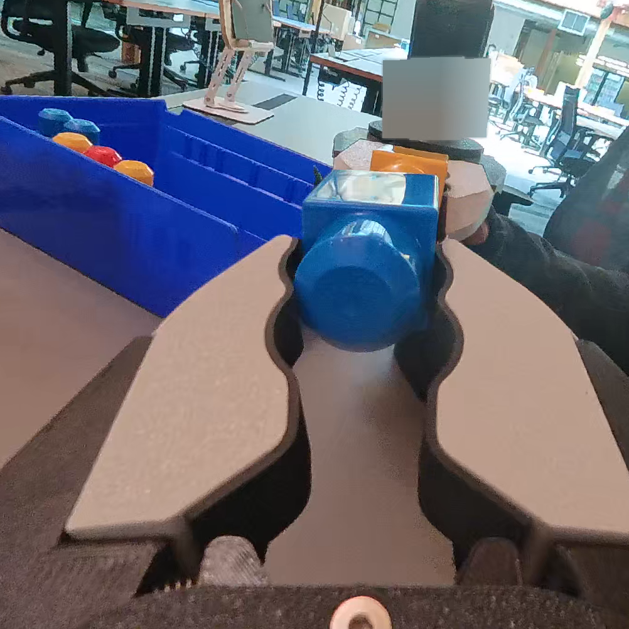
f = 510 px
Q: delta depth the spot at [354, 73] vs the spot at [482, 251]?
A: By about 89.3in.
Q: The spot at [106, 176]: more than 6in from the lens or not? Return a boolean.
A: true
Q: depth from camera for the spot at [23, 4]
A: Looks like 118.8in.
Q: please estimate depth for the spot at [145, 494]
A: Looks like 2.7in.
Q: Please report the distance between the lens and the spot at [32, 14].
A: Depth: 121.0in.
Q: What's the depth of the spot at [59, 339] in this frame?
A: It's about 14.0in away.
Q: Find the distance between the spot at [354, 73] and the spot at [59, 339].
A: My estimate is 104.8in.
